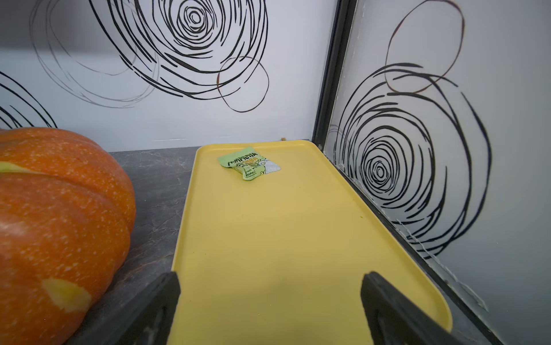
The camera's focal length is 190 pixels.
wrist frame vert delta from the gripper's centerline to the orange pumpkin at <59, 215> = up 0.4 inches
the green packet at <249, 165> offset left or right of the fingertips = left 1.7 inches
forward reach from the fingertips to the yellow tray at <269, 277> = 3.0 inches
